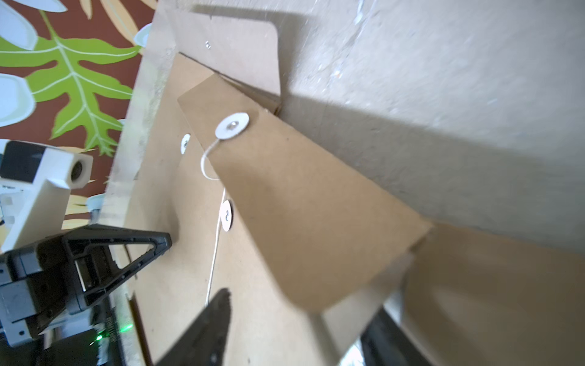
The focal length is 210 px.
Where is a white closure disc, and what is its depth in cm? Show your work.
Location: (234, 122)
Edge pixels: (216, 136), (247, 114)
Size in the image = sqrt((247 - 216)^2 + (136 - 114)^2) = 38 px
True size: about 2.4 cm
Depth = focal length * true size / size in the image = 210 * 2.4 / 38 = 13.3 cm
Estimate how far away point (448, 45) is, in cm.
10.5
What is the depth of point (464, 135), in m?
0.098
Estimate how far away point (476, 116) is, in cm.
9.6
